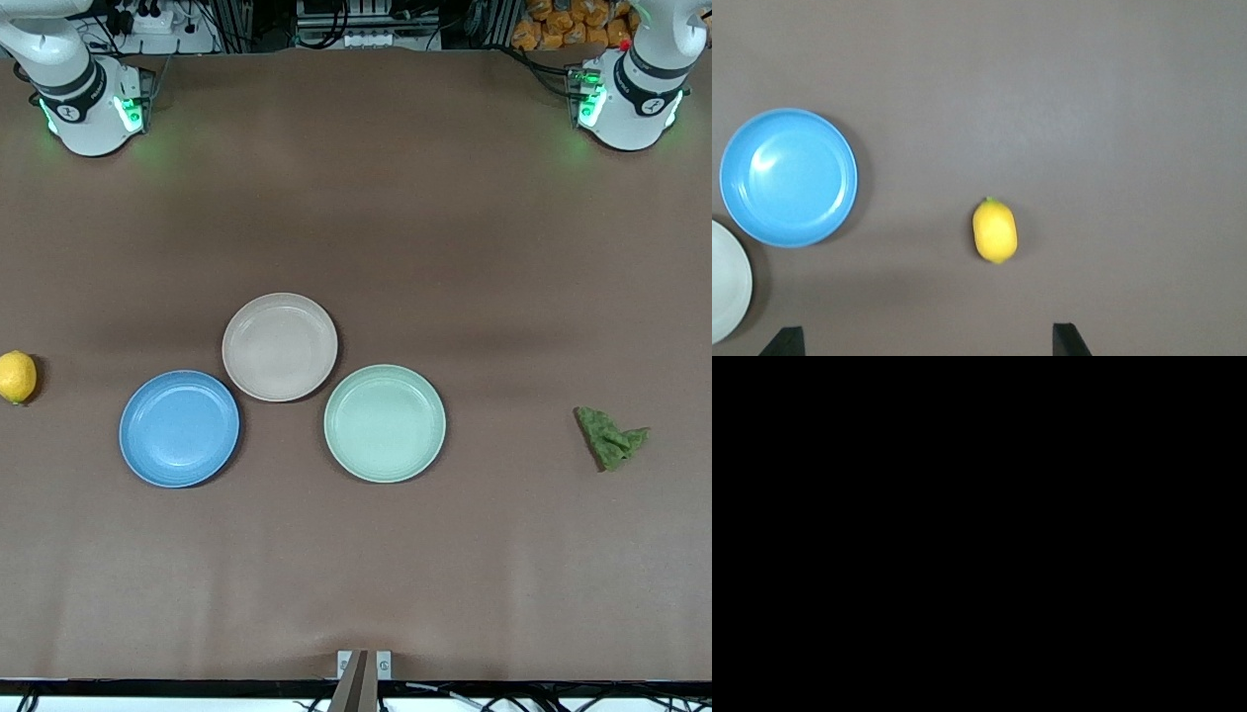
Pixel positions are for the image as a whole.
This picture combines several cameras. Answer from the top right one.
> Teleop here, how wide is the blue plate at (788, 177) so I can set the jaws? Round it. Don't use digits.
Twenty centimetres
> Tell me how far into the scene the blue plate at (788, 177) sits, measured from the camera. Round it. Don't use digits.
Sixty-two centimetres
